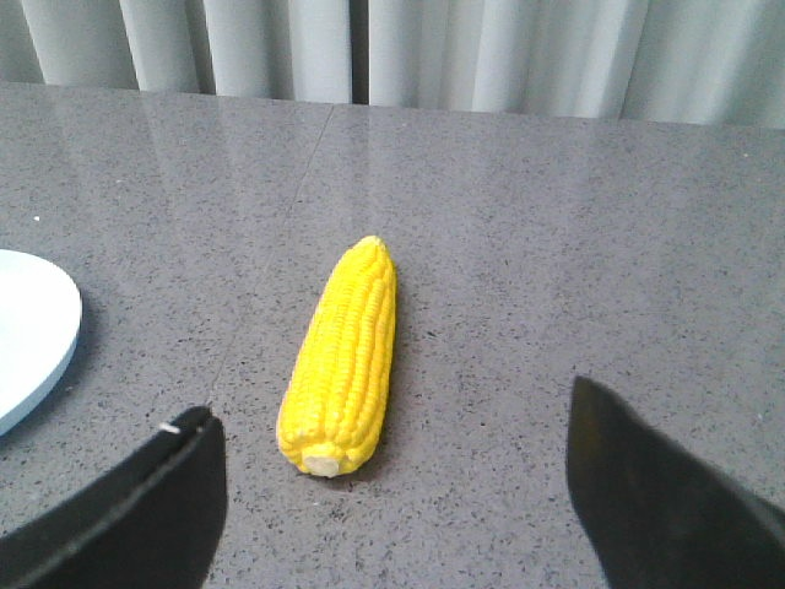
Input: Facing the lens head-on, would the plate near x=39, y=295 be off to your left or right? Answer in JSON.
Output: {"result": "right"}
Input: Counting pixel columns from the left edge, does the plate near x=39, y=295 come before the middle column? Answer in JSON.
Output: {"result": "yes"}
